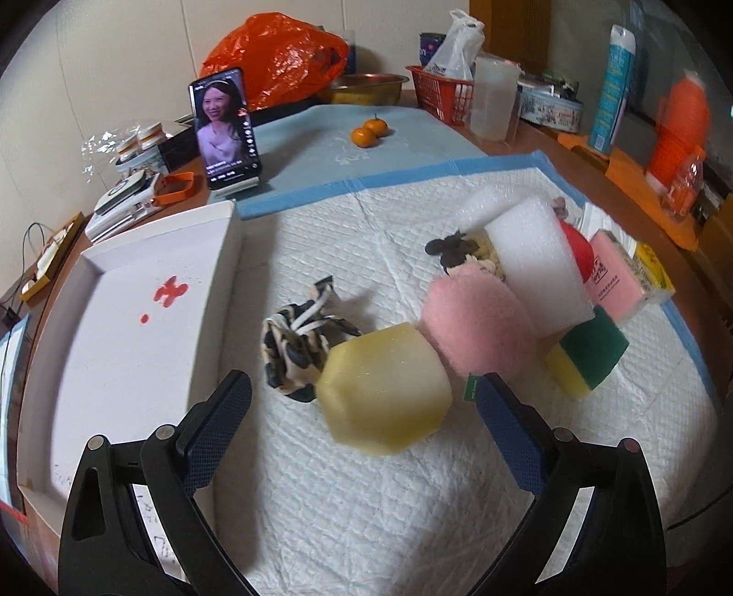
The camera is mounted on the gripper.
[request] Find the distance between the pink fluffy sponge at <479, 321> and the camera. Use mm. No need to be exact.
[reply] 141 millimetres.
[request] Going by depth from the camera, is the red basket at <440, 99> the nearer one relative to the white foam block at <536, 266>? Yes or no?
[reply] No.
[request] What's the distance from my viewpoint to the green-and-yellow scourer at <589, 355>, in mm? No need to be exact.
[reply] 133 millimetres.
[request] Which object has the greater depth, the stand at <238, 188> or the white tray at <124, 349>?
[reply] The stand.
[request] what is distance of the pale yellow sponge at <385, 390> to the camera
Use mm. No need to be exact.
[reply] 114 millimetres.
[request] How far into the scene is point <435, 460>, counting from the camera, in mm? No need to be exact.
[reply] 134 millimetres.
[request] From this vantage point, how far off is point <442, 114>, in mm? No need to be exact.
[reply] 425 millimetres.
